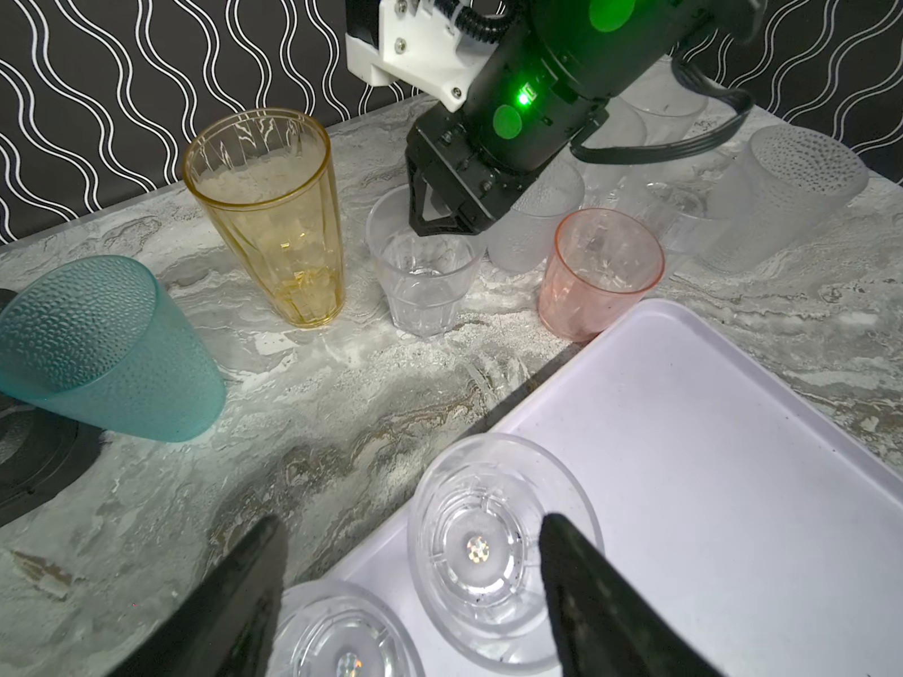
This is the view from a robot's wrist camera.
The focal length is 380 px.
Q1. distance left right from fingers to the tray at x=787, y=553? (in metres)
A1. right: 0.231 meters

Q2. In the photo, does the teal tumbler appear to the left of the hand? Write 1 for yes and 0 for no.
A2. 1

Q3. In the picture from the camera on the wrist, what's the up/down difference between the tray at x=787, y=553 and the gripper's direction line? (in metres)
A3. down: 0.141 meters

